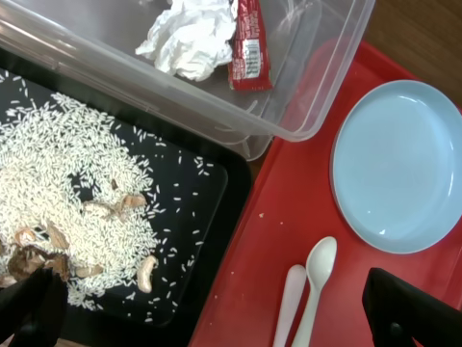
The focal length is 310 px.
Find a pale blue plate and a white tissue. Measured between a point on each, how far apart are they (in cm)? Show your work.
Pale blue plate: pixel (403, 147), depth ≈ 35.3 cm
White tissue: pixel (186, 44), depth ≈ 26.0 cm
Difference across the image ≈ 25.1 cm
Depth difference = 35.3 - 26.0 = 9.3 cm
Total distance = √(difference across the image² + depth difference²) = √(25.1² + 9.3²) = 26.8 cm
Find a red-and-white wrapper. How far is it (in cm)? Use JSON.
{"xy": [249, 66], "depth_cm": 28.0}
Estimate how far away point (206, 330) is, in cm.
30.3
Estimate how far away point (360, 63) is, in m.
0.34
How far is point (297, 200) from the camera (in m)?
0.32
